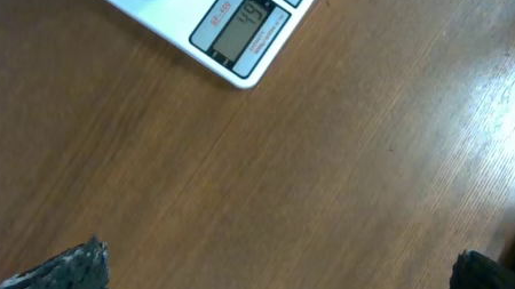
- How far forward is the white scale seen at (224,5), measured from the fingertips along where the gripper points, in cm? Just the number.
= 24.3
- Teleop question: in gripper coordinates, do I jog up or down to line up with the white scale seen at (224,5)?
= up
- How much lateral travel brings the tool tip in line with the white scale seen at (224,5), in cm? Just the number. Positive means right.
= -4.8
